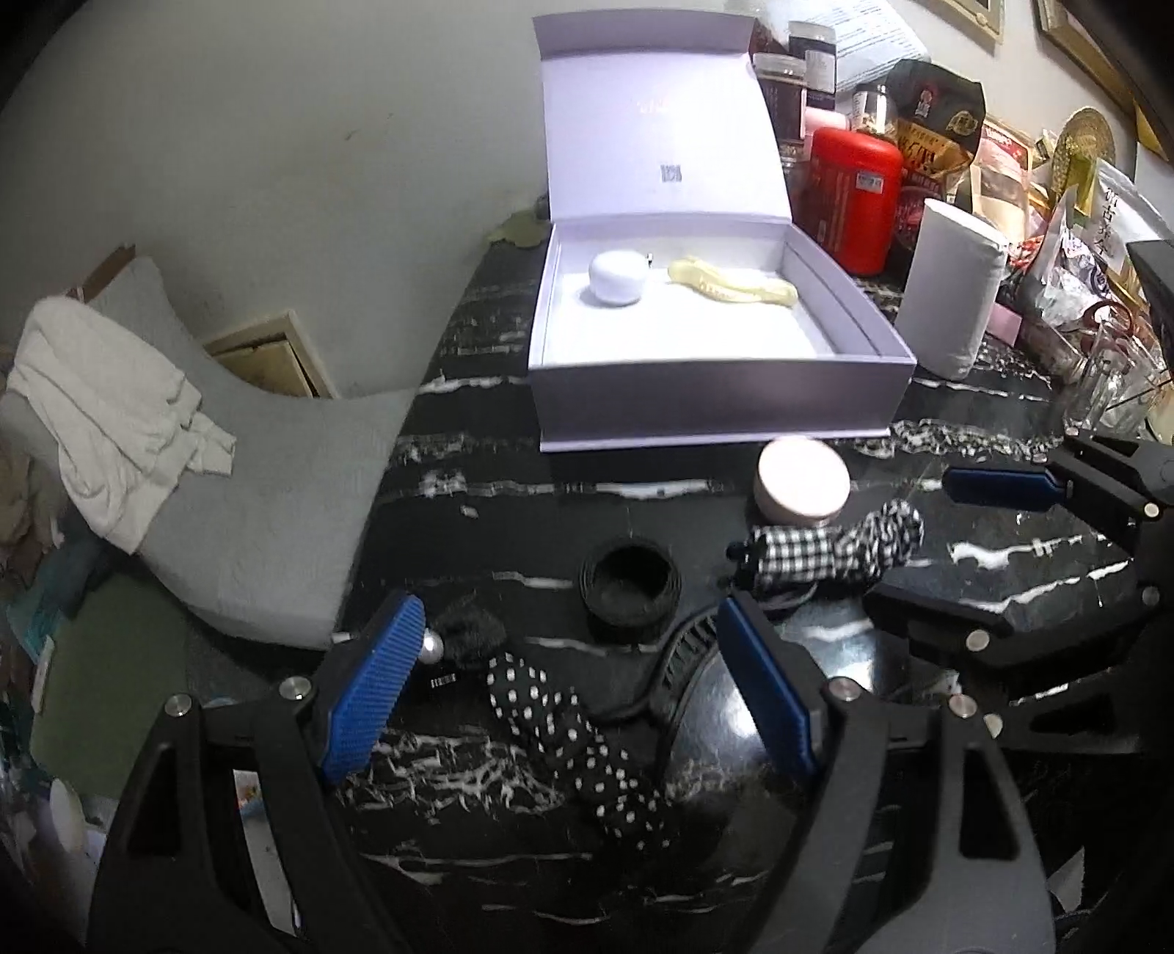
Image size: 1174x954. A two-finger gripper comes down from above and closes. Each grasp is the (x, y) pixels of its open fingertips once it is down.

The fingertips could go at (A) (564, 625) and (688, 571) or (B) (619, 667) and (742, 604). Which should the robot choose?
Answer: A

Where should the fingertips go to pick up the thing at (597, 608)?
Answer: [[618, 534], [649, 674]]

